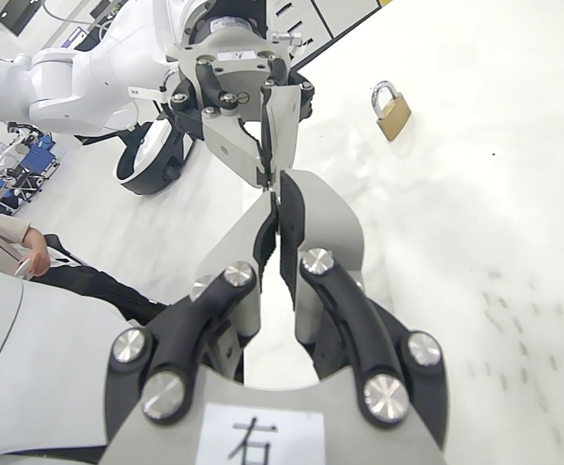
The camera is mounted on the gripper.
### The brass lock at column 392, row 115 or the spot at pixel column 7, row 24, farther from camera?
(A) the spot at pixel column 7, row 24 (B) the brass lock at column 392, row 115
A

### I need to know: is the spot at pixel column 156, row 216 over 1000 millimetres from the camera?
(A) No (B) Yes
B

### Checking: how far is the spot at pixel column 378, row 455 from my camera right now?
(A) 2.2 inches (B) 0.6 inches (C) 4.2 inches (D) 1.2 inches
A

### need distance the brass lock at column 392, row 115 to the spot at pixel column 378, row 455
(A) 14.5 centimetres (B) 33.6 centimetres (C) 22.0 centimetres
B

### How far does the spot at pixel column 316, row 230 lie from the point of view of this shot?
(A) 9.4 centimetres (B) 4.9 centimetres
A

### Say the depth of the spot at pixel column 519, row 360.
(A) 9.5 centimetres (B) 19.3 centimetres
B

